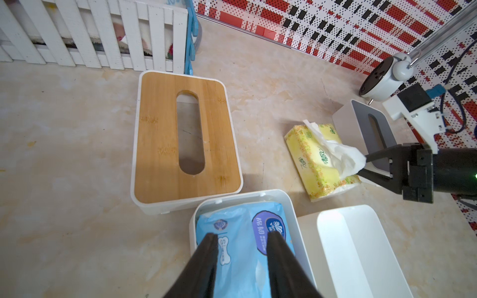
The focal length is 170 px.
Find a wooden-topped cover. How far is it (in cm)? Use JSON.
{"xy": [163, 183], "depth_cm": 17.7}
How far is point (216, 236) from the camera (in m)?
0.093
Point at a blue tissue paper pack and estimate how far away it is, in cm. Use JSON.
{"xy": [242, 224], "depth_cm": 18.2}
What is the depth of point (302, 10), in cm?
49.7
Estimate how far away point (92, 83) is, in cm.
25.5
